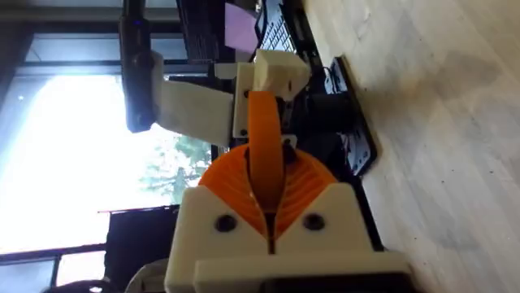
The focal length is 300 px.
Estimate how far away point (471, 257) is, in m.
0.26
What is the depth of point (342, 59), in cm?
49.9
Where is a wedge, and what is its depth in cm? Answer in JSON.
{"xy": [280, 72], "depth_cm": 25.0}
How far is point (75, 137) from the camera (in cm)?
283.1
